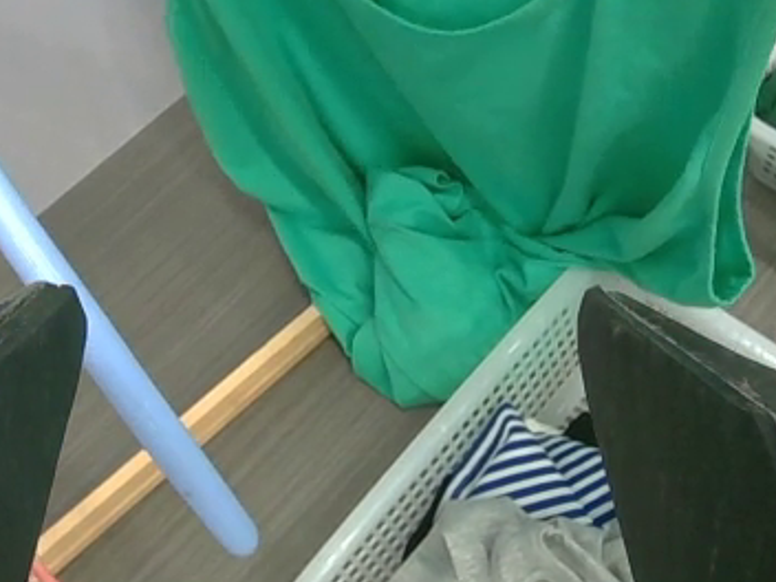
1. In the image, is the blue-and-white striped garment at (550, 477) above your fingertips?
no
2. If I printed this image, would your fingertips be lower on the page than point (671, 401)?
no
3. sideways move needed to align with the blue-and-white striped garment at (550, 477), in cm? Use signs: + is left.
-12.7
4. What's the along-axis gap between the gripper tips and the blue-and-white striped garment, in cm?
12.1
